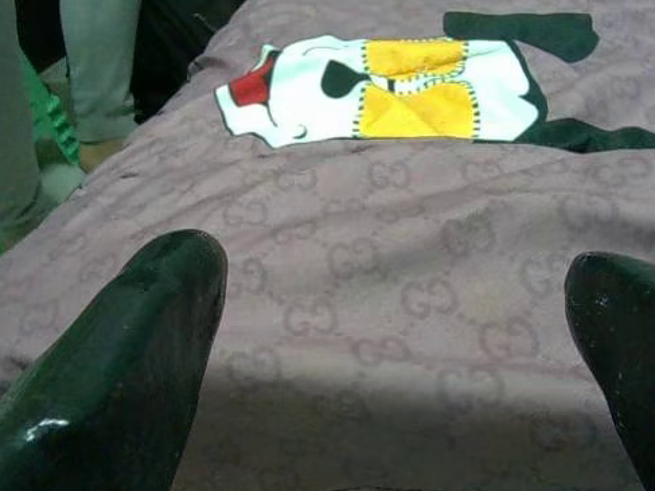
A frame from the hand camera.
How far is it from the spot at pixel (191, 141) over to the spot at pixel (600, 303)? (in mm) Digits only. 243
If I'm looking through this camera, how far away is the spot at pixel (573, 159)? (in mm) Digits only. 194
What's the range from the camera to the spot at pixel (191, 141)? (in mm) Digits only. 292
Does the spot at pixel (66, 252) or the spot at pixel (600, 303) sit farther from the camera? spot at pixel (66, 252)
